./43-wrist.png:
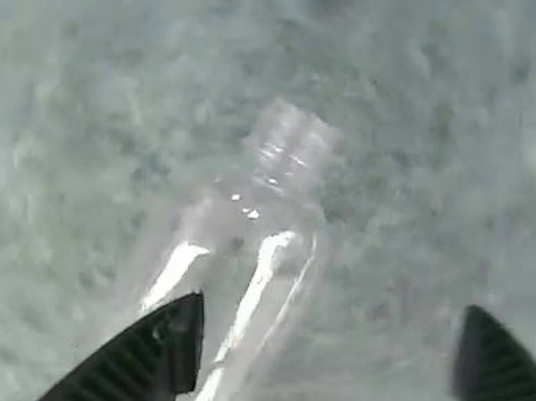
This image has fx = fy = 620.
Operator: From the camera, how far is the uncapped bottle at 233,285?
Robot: Approximately 165 millimeters.
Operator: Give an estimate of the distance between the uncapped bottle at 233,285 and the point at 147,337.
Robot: Looks like 52 millimeters.
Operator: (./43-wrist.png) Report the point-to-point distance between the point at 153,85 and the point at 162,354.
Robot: ~70 millimeters
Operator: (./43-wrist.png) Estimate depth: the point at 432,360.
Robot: The camera is 172 millimeters from the point at 432,360.
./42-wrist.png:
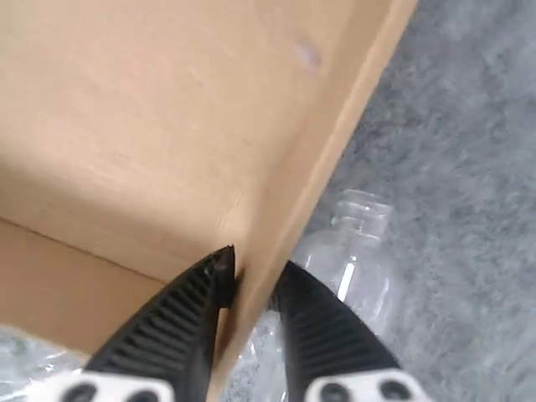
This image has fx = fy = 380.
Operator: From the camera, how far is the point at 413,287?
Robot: Looks like 162 millimeters.
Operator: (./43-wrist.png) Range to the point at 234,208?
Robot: Looks like 160 millimeters.
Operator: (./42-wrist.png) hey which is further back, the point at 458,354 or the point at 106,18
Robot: The point at 458,354 is deeper.
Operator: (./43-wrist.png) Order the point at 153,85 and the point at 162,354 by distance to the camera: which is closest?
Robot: The point at 162,354 sits closer.
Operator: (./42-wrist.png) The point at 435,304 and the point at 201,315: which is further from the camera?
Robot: That's the point at 435,304.
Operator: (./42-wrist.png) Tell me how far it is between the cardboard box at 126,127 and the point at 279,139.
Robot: The distance is about 60 millimeters.
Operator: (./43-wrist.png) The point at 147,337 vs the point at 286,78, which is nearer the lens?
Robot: Going with the point at 147,337.
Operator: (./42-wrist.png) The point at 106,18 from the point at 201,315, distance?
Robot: approx 119 millimeters
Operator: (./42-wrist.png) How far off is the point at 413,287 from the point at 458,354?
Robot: I'd say 40 millimeters.
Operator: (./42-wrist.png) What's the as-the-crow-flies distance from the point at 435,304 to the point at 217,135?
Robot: Roughly 118 millimeters.
